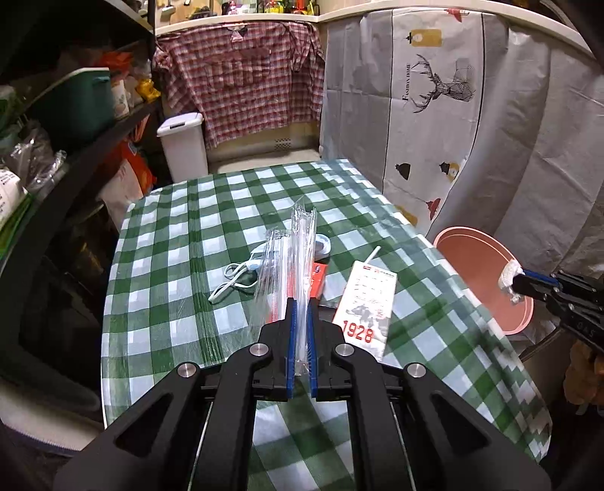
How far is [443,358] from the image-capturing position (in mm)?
191

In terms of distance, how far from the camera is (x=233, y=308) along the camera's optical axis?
0.235m

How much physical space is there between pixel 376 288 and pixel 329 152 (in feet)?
3.437

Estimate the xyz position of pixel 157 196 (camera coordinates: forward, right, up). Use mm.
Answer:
(386, -286, 98)

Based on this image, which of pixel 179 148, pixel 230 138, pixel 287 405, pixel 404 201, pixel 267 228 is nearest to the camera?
pixel 287 405

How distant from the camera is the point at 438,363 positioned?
18.8cm

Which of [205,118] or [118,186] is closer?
[118,186]

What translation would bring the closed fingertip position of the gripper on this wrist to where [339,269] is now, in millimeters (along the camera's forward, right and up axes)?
(149, 46, 7)

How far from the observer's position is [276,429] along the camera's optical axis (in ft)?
0.487

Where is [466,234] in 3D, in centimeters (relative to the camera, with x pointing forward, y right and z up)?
(40.3, 34.7, 2.5)

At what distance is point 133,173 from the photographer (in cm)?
55.1

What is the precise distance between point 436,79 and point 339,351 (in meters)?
0.683

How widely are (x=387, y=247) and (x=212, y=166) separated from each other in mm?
1135

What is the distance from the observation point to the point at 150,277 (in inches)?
10.10

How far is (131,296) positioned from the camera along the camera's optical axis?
23.2cm

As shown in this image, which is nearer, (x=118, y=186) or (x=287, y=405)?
(x=287, y=405)

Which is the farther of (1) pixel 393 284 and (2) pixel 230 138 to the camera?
(2) pixel 230 138

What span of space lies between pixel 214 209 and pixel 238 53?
3.086ft

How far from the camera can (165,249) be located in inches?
11.48

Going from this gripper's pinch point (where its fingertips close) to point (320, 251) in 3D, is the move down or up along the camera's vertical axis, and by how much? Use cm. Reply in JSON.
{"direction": "up", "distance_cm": 2.8}

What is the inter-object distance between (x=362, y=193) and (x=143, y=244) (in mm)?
381

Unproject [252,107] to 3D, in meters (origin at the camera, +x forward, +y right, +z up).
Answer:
(0.990, -0.249, 0.686)

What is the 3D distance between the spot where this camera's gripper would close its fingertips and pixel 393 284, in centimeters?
12.5

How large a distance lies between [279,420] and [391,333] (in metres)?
0.140

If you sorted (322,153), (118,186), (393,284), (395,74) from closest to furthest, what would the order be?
(393,284) → (118,186) → (395,74) → (322,153)

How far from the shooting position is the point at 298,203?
1.230 feet

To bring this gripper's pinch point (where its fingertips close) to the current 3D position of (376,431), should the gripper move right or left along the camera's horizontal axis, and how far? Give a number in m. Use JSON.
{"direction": "right", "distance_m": 0.018}
